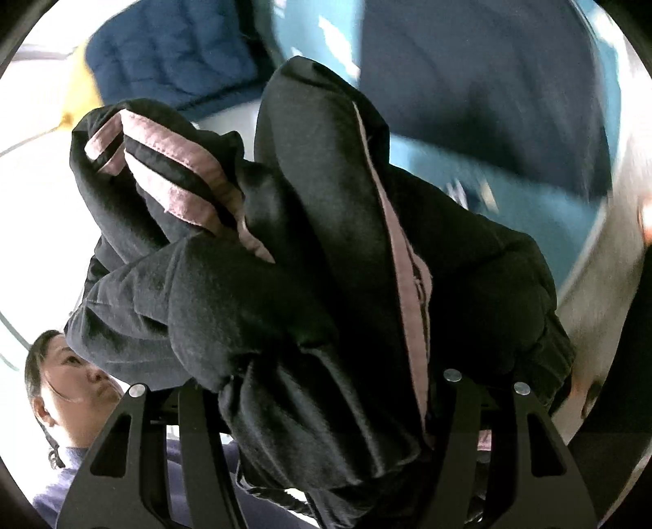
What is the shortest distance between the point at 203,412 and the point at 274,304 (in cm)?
4.2

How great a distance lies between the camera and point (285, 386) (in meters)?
0.062

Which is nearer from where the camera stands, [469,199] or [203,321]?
[203,321]

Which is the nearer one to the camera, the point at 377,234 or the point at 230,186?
the point at 377,234

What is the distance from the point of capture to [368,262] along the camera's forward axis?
0.073 metres

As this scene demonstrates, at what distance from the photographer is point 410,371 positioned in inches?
2.65

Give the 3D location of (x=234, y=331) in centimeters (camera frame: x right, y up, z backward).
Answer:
(-2.5, -1.8, -6.3)

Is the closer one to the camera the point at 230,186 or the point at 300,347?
the point at 300,347

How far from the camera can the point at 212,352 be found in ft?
0.211

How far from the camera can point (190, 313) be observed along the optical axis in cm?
6.6

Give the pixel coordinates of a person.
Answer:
(69, 378)

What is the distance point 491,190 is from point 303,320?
0.306 meters

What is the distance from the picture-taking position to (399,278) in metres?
0.070

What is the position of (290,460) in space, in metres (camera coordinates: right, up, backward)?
(-0.010, -0.056, -0.055)

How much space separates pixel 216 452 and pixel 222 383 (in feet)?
0.074

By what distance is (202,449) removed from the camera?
4.7 centimetres

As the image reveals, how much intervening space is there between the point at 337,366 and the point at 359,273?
0.093 feet

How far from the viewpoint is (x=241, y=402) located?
0.061 meters
